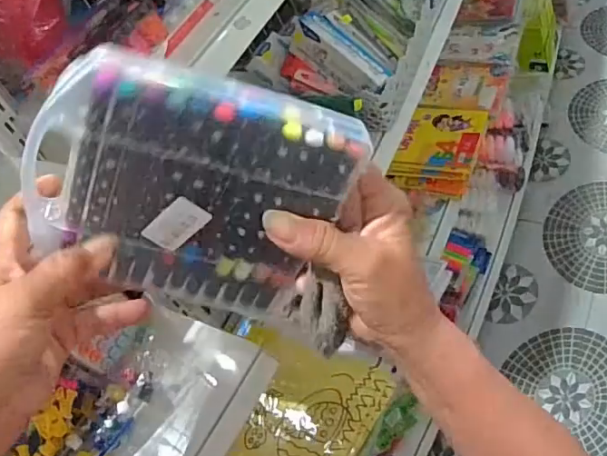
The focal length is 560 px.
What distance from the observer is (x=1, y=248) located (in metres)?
0.271

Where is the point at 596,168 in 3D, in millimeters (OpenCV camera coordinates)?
(988, -186, 1672)

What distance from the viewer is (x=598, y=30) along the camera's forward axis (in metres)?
2.042

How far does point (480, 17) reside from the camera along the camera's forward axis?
4.931 ft

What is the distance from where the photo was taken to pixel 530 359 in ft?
4.481

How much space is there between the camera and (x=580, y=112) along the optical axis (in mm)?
1823

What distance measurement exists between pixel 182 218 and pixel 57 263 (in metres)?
0.070

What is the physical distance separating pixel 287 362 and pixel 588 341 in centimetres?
85.7

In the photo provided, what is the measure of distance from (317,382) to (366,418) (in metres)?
0.123

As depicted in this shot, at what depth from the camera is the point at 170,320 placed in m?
0.796

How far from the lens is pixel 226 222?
295 millimetres

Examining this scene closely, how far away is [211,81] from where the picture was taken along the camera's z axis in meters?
0.250

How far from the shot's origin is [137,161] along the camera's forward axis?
0.854 ft

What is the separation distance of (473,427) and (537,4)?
179.3cm

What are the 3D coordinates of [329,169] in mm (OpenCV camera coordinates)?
(13, -29, 280)

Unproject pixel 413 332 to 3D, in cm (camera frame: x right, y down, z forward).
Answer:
(6.2, 5.8, 30.5)
